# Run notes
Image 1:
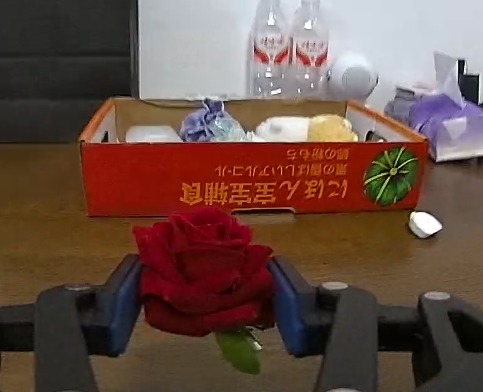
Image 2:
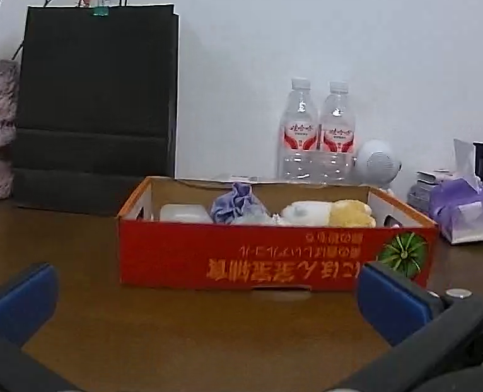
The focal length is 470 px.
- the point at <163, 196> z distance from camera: 0.652 metres
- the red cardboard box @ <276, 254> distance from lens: 0.448 metres
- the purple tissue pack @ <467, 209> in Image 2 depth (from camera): 0.611 metres
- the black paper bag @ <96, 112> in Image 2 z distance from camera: 0.677 metres
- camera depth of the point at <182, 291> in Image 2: 0.449 metres
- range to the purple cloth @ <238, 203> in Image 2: 0.542 metres
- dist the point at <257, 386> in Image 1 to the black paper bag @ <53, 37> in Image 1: 0.551 metres
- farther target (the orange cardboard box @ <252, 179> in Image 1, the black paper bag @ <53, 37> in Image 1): the black paper bag
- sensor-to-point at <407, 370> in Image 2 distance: 0.071 metres
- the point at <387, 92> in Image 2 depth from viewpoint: 0.804 metres
